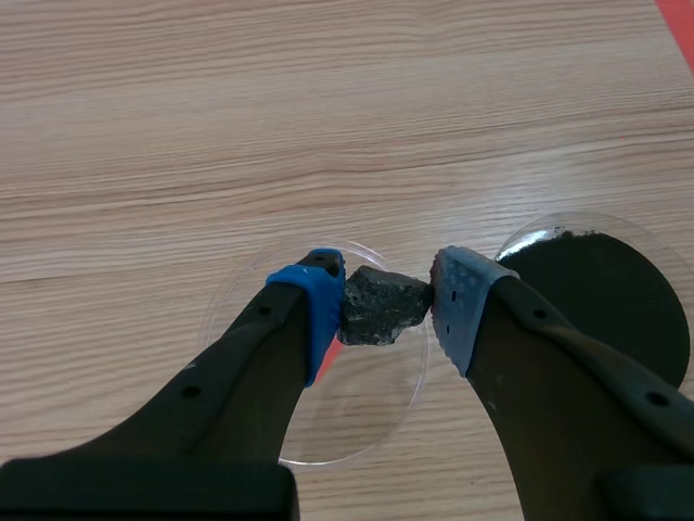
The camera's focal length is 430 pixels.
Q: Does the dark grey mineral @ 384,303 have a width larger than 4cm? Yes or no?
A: no
